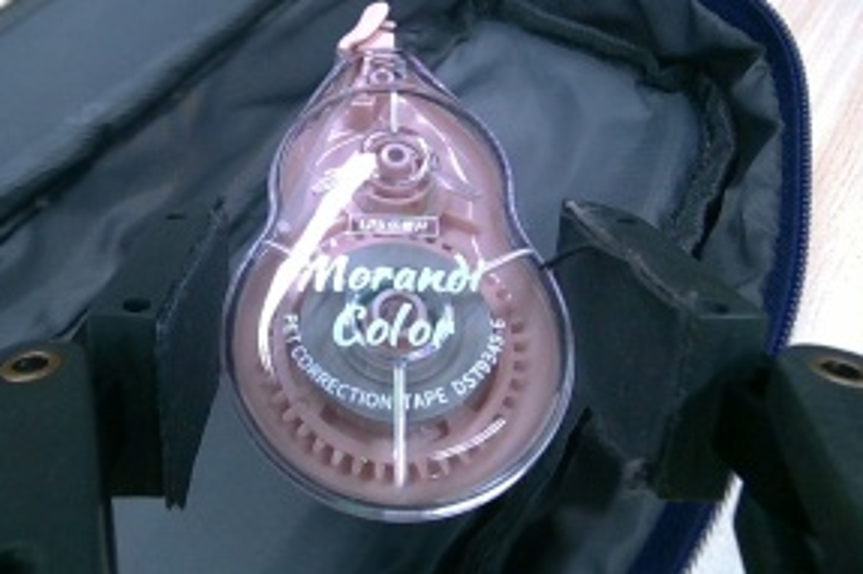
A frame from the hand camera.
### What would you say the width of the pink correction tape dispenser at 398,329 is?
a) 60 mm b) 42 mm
b

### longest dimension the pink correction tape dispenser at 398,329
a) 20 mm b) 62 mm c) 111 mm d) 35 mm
b

